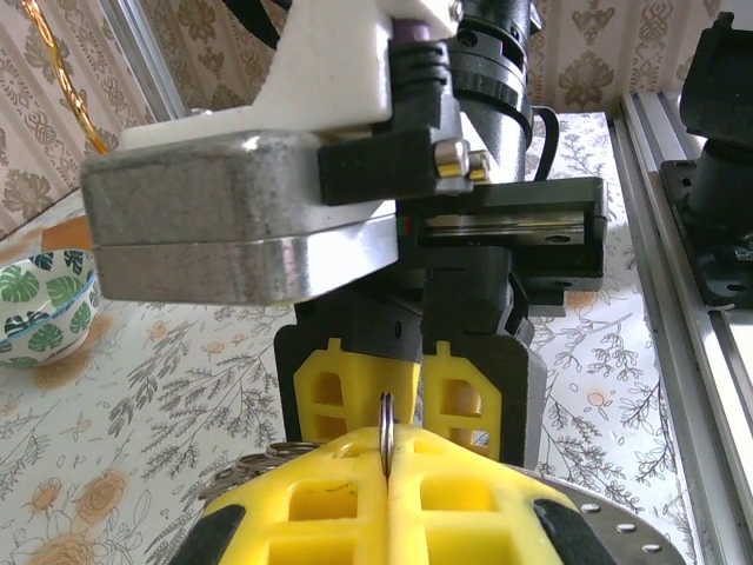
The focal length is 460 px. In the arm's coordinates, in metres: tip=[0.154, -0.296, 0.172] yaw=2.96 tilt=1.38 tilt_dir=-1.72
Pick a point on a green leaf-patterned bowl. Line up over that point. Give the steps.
Green leaf-patterned bowl: at (35, 306)
Spot straight below the gripper: below the picture
Gap right in the picture ≈ -0.336 m
Gap up in the picture ≈ 0.256 m
Picture right, in the arm's axes = (cos(yaw), sin(yaw)) = (cos(2.96), sin(2.96)) = (-0.984, 0.181)
Picture up, in the arm's axes = (-sin(yaw), cos(yaw)) = (-0.181, -0.984)
Move = gap right * picture right + gap up * picture up = -0.336 * (-0.984, 0.181) + 0.256 * (-0.181, -0.984) = (0.284, -0.313) m
New position = tip + move = (0.154, -0.296) + (0.284, -0.313) = (0.438, -0.609) m
Distance to move = sqrt(0.284^2 + (-0.313)^2) = 0.423 m
Lined up to begin with (within 0.02 m)? 0.423 >= 0.02, so no
